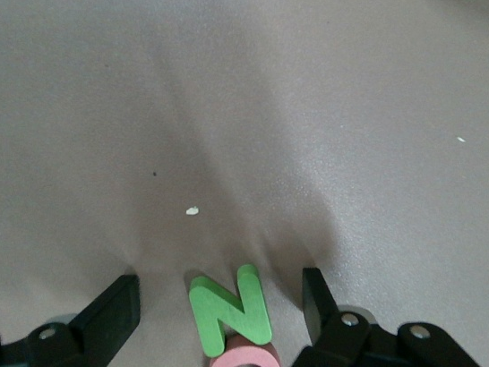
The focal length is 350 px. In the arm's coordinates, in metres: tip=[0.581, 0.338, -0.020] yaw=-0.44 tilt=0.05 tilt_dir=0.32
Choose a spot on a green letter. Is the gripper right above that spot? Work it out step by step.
Green letter: pixel (217, 308)
Spot straight below the gripper: (219, 279)
Gap right in the picture ~ -0.001 m
Gap up in the picture ~ 0.000 m
Picture right, in the arm's axes = (cos(yaw), sin(yaw)) = (cos(-0.44), sin(-0.44)) = (0.905, -0.426)
Picture up, in the arm's axes = (-sin(yaw), cos(yaw)) = (0.426, 0.905)
Move = gap right * picture right + gap up * picture up = -0.001 * (0.905, -0.426) + 0.000 * (0.426, 0.905) = (-0.001, 0.000) m
New position = tip + move = (0.581, 0.338) + (-0.001, 0.000) = (0.580, 0.338) m
Length of the move = sqrt((-0.001)**2 + 0.000**2) = 0.001 m
Lined up (within 0.02 m)? 0.001 < 0.02, so yes
